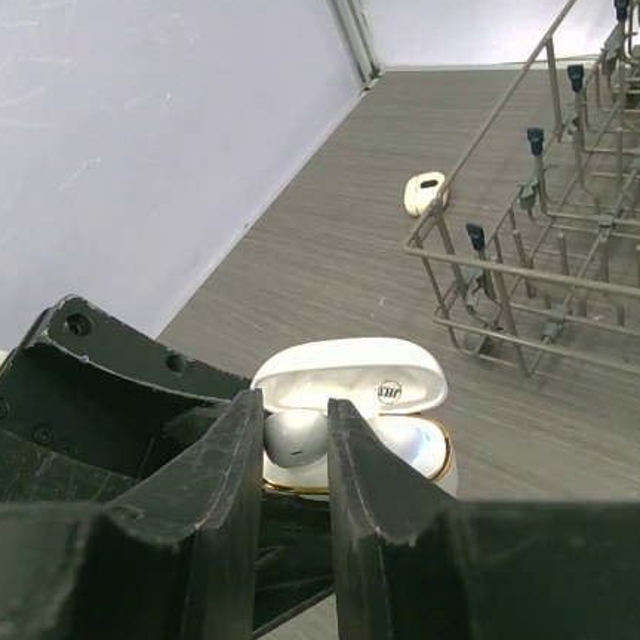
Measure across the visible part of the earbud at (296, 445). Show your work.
Real size ≈ 1.5 cm
Endpoints: (296, 409), (296, 467)
Size in pixels = 467 − 409 = 58 px
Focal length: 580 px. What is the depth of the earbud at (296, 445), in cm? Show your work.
Depth = focal length × real size / size in pixels = 580 × 1.5 / 58 = 15.0 cm
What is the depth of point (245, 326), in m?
0.628
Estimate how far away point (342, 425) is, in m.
0.121
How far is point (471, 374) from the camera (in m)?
0.475
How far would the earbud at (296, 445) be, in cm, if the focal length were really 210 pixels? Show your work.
Depth = focal length × real size / size in pixels = 210 × 1.5 / 58 = 5.4 cm
